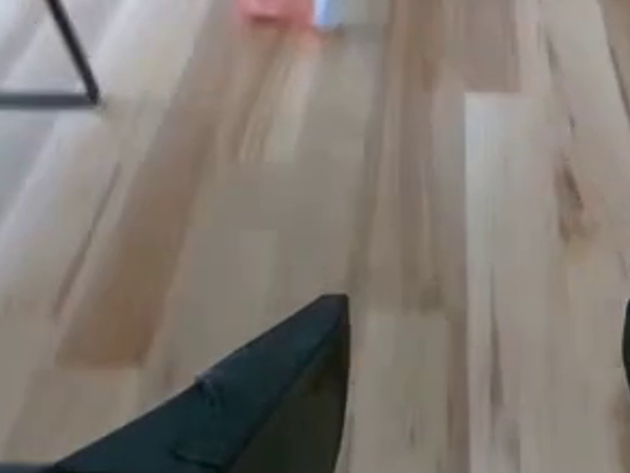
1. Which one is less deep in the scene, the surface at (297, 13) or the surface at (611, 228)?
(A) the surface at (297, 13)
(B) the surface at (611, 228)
(B) the surface at (611, 228)
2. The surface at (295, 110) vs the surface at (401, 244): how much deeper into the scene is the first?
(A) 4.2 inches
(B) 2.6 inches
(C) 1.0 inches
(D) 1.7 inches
(B) 2.6 inches
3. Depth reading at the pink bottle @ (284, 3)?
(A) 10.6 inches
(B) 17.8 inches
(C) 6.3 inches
(B) 17.8 inches
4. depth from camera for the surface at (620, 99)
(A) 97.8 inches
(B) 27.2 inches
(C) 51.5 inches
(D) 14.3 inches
(D) 14.3 inches
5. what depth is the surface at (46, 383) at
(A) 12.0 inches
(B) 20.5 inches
(A) 12.0 inches
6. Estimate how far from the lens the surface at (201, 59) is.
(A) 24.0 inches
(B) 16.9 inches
(B) 16.9 inches
